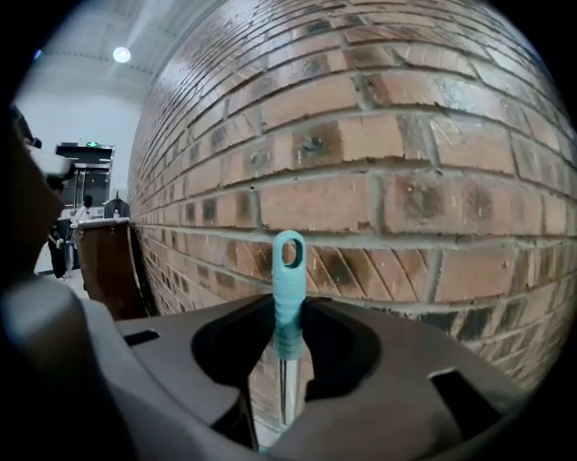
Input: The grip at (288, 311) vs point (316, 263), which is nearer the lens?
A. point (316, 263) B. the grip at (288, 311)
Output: B
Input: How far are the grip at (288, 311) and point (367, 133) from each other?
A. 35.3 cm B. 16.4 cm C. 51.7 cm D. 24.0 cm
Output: B
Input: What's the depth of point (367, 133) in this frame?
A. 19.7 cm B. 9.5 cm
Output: B
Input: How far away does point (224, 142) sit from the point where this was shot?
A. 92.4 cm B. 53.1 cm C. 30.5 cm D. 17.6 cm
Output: D
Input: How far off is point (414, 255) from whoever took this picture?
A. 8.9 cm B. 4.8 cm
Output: A
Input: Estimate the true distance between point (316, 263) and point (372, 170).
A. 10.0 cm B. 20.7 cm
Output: A
